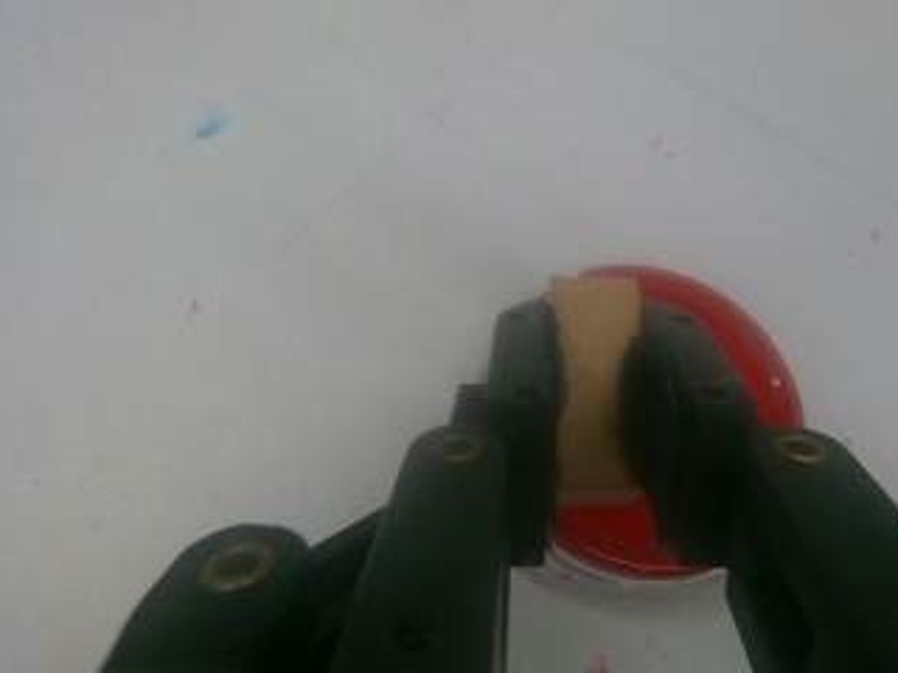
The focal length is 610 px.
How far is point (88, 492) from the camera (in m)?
0.14
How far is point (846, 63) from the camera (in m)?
0.23
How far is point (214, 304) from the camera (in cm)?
15.6
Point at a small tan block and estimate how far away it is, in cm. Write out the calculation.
Position in the image: (593, 379)
Edges: (592, 274), (603, 504)
Size in pixels = sqrt((603 - 592)**2 + (504 - 274)**2) = 230 px
Physical size ~ 3.8 cm
Depth = focal length * physical size / size in pixels = 610 * 3.8 / 230 = 10.1 cm
